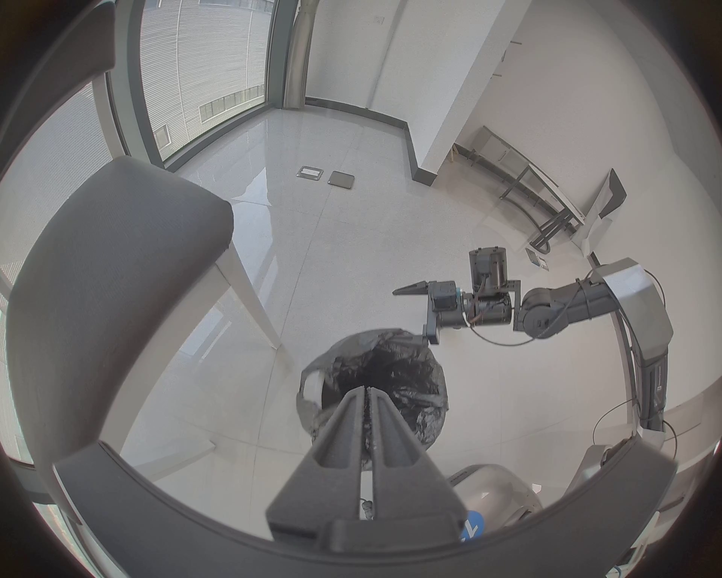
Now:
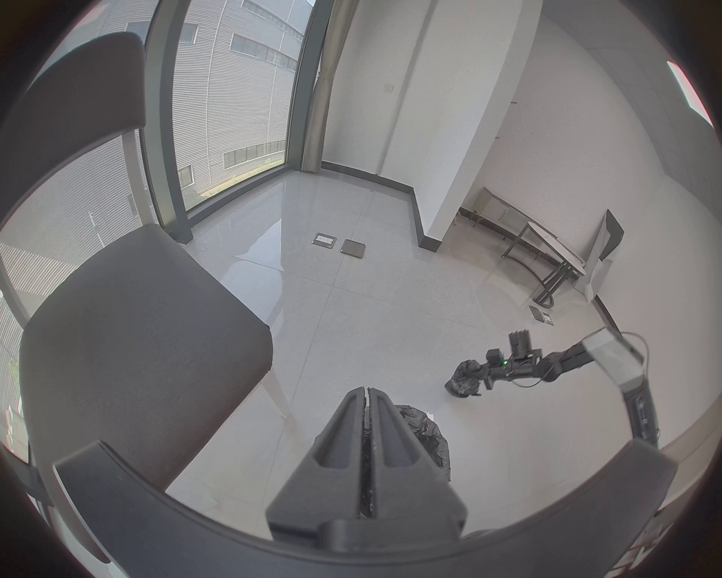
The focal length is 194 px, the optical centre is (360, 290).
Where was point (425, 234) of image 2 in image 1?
[419, 166]
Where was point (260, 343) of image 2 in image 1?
[219, 214]
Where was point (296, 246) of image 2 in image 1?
[281, 180]
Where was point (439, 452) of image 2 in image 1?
[435, 373]
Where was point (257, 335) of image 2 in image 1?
[217, 208]
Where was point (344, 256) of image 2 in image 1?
[332, 187]
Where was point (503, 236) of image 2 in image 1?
[502, 178]
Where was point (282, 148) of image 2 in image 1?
[262, 88]
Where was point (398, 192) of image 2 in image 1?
[390, 127]
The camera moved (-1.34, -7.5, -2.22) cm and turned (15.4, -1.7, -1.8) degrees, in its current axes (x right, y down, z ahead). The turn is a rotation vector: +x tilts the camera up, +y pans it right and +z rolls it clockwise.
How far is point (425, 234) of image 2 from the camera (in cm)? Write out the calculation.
Same point in image 1: (419, 166)
Lens distortion: too large to triangulate
Estimated depth: about 123.8 cm
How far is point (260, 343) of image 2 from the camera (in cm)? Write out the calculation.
Same point in image 1: (219, 214)
Lens distortion: too large to triangulate
Estimated depth: about 16.3 cm
